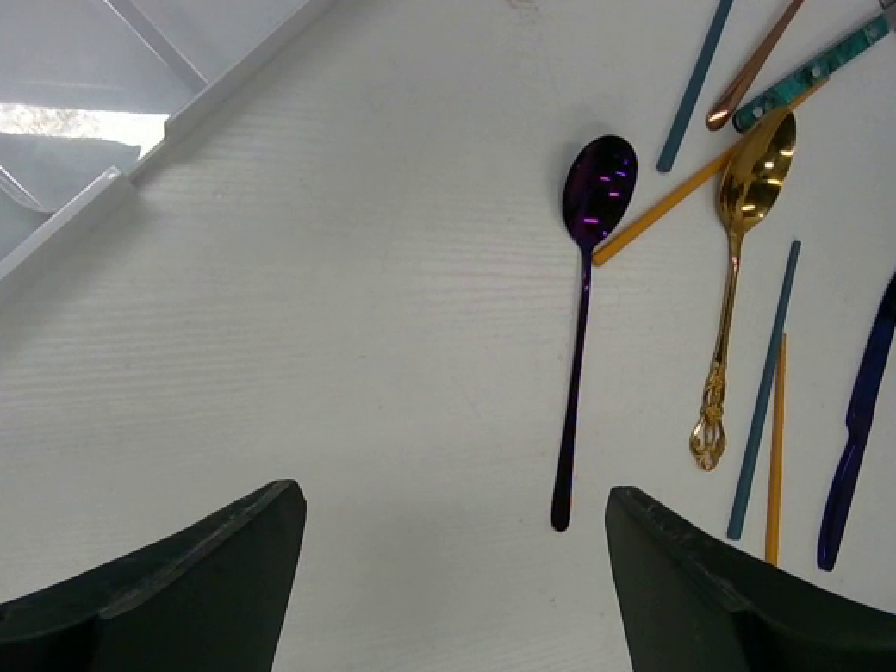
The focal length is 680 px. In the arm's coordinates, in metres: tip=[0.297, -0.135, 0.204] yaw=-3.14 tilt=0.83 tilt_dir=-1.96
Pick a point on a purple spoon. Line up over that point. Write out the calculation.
Purple spoon: at (600, 181)
Spot straight below the gripper: (320, 406)
Offset right in the image: about 0.132 m
Offset up in the image: about 0.108 m
Image right, in the arm's axes = (cos(yaw), sin(yaw)) = (cos(-3.14), sin(-3.14)) = (-1.000, -0.002)
Image up, in the arm's axes = (-sin(yaw), cos(yaw)) = (0.002, -1.000)
Move = offset right * image right + offset up * image up = 0.132 * (-1.000, -0.002) + 0.108 * (0.002, -1.000) = (-0.132, -0.108) m
Goal = tip + move = (0.297, -0.135) + (-0.132, -0.108) = (0.165, -0.243) m
Distance to move = sqrt((-0.132)^2 + (-0.108)^2) = 0.171 m
Lined up already (within 0.02 m)? 0.171 >= 0.02, so no
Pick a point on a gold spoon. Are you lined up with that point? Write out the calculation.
Gold spoon: at (757, 169)
Spot straight below the gripper: (320, 406)
Offset right in the image: about 0.226 m
Offset up in the image: about 0.123 m
Image right, in the arm's axes = (cos(yaw), sin(yaw)) = (cos(-3.14), sin(-3.14)) = (-1.000, -0.002)
Image up, in the arm's axes = (-sin(yaw), cos(yaw)) = (0.002, -1.000)
Move = offset right * image right + offset up * image up = 0.226 * (-1.000, -0.002) + 0.123 * (0.002, -1.000) = (-0.226, -0.123) m
Goal = tip + move = (0.297, -0.135) + (-0.226, -0.123) = (0.071, -0.258) m
Distance to move = sqrt((-0.226)^2 + (-0.123)^2) = 0.257 m
Lined up (within 0.02 m)? 0.257 >= 0.02, so no
